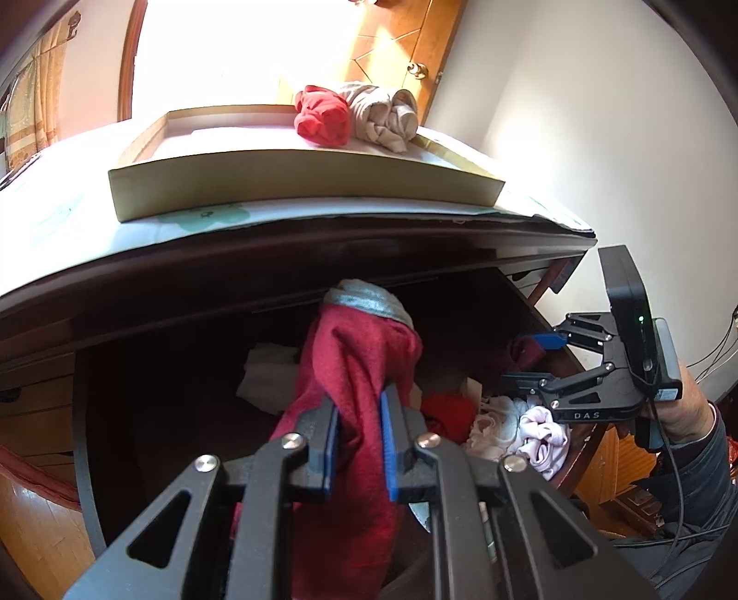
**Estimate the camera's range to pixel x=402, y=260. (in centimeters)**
16.8 cm from the camera.

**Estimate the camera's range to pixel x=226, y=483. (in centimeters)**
6.2 cm from the camera.

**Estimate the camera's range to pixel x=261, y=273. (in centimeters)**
12.1 cm from the camera.

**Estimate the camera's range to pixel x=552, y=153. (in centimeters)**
63.8 cm from the camera.

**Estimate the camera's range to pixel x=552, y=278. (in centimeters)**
49.8 cm from the camera.

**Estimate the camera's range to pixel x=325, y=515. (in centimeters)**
7.7 cm from the camera.

